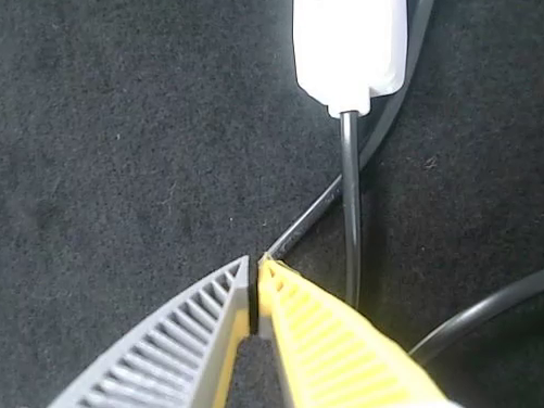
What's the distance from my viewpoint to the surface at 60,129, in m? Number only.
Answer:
0.191
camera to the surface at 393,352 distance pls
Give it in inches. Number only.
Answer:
3.6
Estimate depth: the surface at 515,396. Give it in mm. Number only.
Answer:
128
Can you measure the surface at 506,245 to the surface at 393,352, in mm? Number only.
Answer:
61
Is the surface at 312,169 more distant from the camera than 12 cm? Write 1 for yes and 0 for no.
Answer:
1
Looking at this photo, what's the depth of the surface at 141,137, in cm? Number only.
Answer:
17.8
